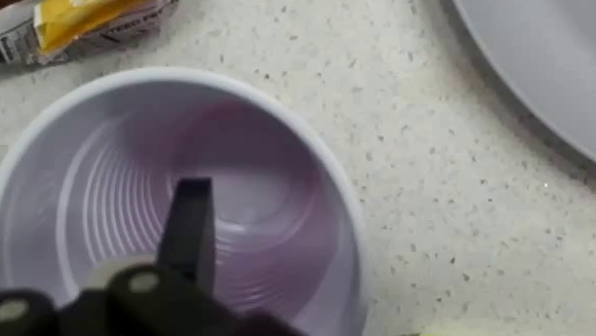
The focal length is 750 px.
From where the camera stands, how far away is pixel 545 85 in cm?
27.0

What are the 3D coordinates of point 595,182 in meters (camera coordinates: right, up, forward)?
(0.109, -0.005, 0.280)

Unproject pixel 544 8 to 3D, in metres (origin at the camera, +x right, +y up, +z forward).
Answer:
(0.088, 0.057, 0.269)

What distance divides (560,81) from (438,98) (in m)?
0.043

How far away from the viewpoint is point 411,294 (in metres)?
0.289

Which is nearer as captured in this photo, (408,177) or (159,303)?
(159,303)

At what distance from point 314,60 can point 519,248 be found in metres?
0.104

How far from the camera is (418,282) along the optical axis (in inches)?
11.36

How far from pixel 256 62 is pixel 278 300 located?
93 mm

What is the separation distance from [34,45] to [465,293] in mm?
184

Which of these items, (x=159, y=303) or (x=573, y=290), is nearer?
(x=159, y=303)

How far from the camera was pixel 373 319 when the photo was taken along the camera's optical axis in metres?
0.292

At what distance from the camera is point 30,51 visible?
27.1cm

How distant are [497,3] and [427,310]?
11.7 centimetres

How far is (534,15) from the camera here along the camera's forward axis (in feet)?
0.883

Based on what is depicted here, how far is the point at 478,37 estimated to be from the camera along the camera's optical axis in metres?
0.261

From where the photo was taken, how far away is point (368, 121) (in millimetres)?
282

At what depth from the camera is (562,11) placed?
0.269 meters

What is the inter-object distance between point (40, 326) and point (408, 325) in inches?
8.06

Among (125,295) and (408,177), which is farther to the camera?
(408,177)

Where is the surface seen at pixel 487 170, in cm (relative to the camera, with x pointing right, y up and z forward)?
(7.0, -0.1, 28.2)
